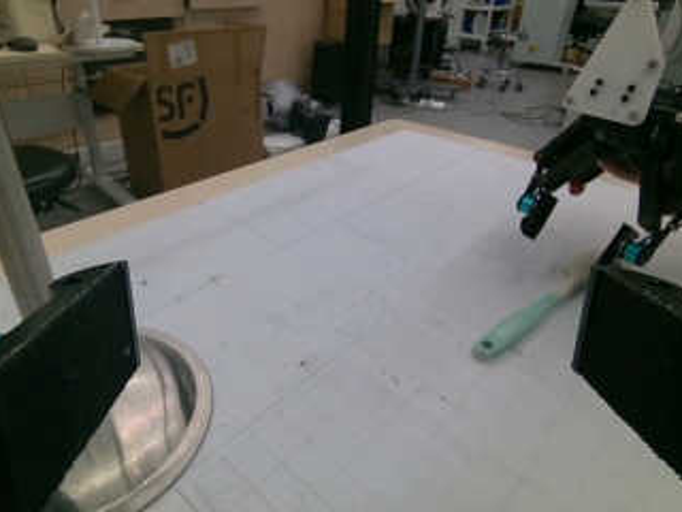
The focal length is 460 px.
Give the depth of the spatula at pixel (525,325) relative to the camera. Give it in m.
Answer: 0.340 m
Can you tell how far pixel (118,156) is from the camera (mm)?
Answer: 2196 mm
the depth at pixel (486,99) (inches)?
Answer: 147.5 in
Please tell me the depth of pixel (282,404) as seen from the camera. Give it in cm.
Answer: 26.8 cm
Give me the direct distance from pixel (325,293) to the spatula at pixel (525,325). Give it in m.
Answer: 0.148 m
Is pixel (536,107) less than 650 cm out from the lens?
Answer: Yes
